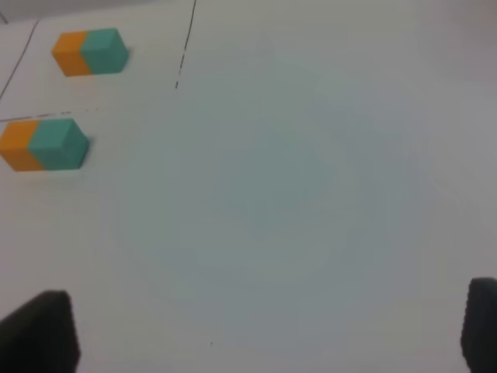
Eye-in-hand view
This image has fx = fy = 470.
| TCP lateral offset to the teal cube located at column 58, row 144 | left by 7.6 inches |
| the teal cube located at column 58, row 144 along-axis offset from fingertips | 14.0 inches |
